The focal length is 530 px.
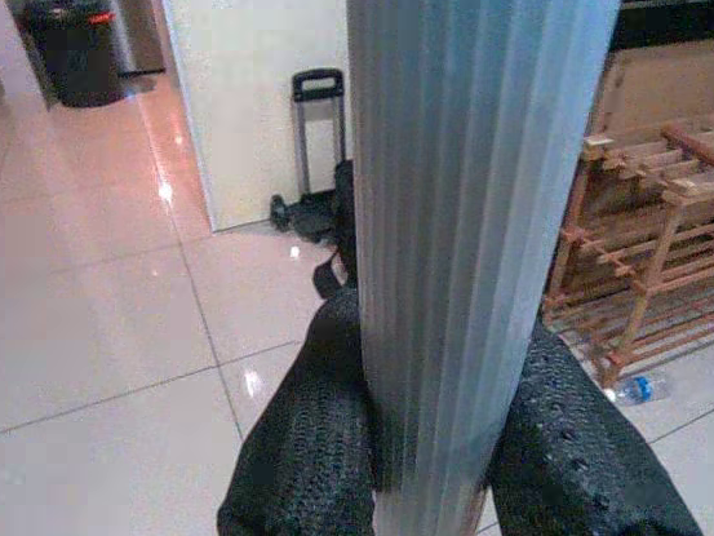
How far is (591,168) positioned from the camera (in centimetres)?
96.7

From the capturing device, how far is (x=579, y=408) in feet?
0.211

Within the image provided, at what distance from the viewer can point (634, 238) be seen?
3.341ft

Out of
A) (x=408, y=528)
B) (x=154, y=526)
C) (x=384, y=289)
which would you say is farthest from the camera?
(x=154, y=526)

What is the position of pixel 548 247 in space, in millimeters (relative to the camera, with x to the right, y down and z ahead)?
(21, -2, 56)

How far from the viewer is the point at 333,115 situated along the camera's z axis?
1.477 meters

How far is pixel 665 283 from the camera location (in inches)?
34.96

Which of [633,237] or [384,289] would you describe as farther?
[633,237]

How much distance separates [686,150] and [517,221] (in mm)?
1024

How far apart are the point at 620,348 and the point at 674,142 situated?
384 mm

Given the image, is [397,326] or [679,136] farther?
[679,136]

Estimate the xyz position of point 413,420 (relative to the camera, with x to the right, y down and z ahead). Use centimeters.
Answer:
(0.7, 2.0, 6.7)

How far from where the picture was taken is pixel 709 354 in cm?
107.7

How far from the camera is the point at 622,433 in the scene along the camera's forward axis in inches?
2.41

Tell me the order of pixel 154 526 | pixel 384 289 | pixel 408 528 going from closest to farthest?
pixel 384 289 → pixel 408 528 → pixel 154 526

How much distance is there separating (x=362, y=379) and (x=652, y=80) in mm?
1130

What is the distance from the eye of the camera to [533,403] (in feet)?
0.216

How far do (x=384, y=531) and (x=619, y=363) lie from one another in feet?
3.318

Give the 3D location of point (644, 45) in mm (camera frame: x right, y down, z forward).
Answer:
(527, -407, 941)

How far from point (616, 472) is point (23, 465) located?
111.2cm

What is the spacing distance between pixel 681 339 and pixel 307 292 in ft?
2.726

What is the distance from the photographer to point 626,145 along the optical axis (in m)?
0.950
